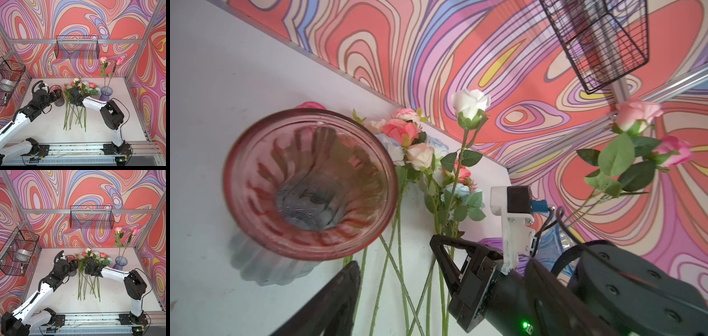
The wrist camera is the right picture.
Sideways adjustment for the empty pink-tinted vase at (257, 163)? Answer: 11 centimeters to the left
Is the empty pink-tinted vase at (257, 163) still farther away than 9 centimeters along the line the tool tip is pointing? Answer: no
